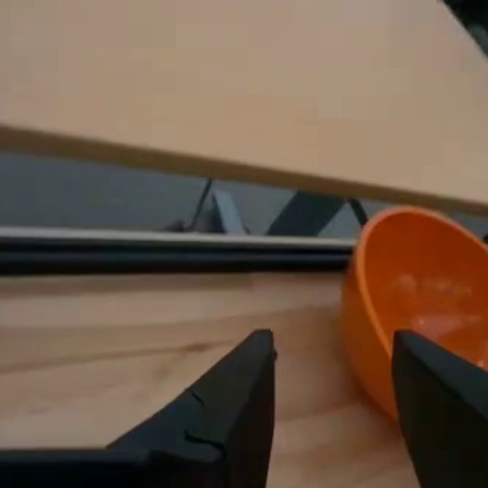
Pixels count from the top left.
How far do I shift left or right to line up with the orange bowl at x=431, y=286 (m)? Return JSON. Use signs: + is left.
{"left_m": -0.118}
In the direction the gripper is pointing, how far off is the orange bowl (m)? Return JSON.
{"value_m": 0.339}
